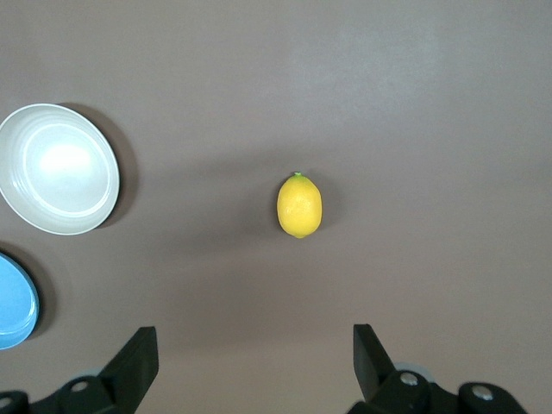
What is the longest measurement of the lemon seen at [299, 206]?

I'd put the lemon seen at [299, 206] at 3.6 in.

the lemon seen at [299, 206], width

2.5 in

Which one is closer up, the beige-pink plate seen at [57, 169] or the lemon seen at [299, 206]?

Looks like the lemon.

